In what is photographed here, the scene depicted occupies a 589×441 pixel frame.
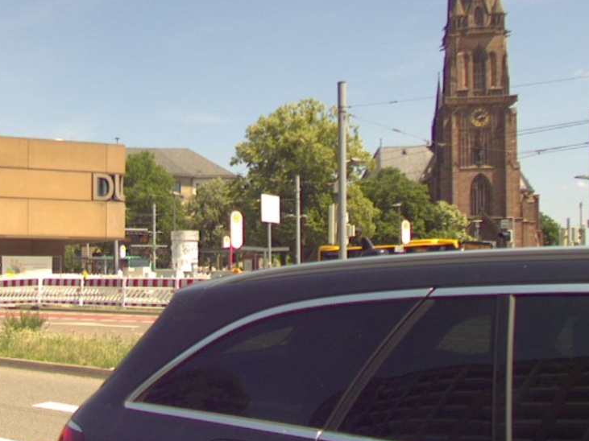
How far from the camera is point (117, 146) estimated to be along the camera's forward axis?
39751mm

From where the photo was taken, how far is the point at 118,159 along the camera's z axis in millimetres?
39785

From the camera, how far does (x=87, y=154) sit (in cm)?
3892

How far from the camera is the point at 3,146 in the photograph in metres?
36.5

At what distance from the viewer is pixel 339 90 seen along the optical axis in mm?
26206

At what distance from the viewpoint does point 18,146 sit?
3695 centimetres

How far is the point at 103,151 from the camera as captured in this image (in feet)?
129

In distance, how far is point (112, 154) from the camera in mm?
39624
